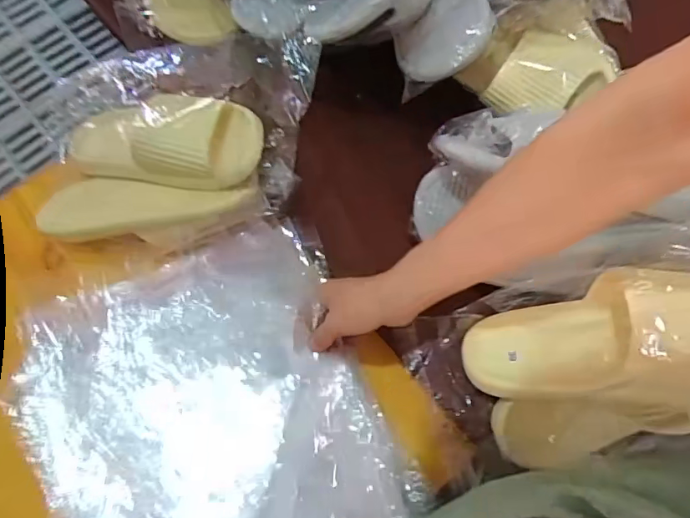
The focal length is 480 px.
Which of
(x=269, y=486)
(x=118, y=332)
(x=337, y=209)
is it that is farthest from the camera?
(x=337, y=209)

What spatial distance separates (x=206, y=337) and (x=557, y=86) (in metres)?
0.45

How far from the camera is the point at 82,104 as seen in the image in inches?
26.26

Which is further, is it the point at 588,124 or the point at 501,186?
the point at 501,186

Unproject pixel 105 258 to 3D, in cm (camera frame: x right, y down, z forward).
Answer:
(-28.7, -0.1, 57.1)

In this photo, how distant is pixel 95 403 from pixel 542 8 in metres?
0.60

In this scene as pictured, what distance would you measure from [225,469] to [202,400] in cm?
7.1

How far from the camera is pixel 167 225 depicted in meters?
0.51

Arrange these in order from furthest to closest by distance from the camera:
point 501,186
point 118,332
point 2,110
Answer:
1. point 2,110
2. point 118,332
3. point 501,186

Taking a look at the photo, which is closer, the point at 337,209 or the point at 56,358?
the point at 56,358

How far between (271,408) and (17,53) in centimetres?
64.8

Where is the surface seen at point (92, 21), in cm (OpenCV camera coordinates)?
(-37.7, -35.4, 71.1)

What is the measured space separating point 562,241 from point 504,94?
0.26 meters

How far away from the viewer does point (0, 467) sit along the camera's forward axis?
20.87 inches

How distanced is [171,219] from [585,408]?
1.477ft

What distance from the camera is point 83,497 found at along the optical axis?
1.421ft

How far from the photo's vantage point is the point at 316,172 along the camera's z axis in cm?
58.0

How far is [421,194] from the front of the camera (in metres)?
0.51

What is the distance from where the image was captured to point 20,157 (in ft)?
2.13

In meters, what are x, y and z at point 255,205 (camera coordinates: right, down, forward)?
(-0.095, -0.056, 0.503)

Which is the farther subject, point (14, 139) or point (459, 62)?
point (14, 139)

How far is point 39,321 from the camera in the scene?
0.48m

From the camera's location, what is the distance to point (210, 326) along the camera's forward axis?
0.50 meters
